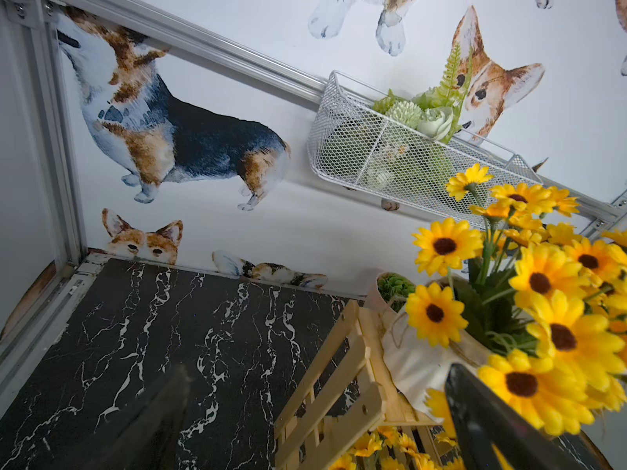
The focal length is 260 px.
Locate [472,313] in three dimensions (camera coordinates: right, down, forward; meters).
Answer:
(0.113, 0.052, 0.185)

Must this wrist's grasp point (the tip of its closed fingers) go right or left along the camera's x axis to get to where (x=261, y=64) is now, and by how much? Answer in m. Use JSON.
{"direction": "left", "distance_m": 0.078}

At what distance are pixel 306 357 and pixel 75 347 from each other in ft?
1.223

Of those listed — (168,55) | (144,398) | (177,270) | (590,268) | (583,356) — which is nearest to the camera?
(144,398)

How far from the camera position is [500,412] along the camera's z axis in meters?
0.071

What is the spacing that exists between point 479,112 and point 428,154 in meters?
0.217

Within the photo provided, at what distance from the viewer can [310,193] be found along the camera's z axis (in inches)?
21.17

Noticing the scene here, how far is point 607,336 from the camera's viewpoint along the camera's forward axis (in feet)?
0.361

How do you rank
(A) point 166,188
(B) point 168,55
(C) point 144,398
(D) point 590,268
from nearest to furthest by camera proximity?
(C) point 144,398
(D) point 590,268
(B) point 168,55
(A) point 166,188

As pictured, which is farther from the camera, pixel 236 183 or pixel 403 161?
pixel 236 183

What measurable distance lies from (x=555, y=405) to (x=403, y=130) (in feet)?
1.050

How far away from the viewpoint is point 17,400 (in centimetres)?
34.4

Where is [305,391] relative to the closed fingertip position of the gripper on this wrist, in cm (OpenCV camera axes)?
(-1.2, 13.8, 24.3)

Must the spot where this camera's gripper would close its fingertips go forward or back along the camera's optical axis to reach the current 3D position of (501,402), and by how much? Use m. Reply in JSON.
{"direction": "back", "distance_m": 0.022}

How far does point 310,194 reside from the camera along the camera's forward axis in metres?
0.538

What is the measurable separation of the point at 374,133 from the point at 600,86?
50.8 cm

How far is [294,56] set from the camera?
40.2cm

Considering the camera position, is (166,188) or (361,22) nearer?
(361,22)

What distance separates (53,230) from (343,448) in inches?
22.11

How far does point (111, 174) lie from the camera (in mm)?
460

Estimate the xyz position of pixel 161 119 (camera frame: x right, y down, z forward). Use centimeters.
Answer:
(-24.4, -17.6, 42.5)

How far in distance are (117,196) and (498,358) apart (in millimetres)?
586

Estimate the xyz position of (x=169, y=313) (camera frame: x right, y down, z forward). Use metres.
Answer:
(-0.268, 0.137, 0.497)

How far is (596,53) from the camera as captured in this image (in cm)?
45.4

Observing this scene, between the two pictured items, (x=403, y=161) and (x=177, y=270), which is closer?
(x=403, y=161)

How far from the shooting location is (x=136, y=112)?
16.36 inches

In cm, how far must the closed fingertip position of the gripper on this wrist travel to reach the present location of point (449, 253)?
10.3
